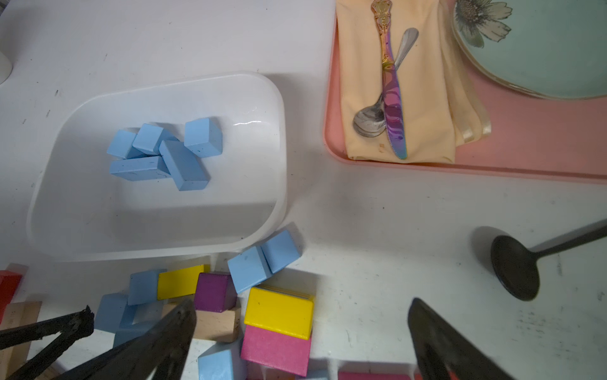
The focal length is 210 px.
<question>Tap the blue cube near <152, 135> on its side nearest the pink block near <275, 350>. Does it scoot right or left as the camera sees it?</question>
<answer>Left</answer>
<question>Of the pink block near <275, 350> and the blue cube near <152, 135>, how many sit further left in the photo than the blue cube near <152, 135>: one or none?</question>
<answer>None</answer>
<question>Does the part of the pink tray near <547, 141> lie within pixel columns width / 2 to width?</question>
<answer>Yes</answer>
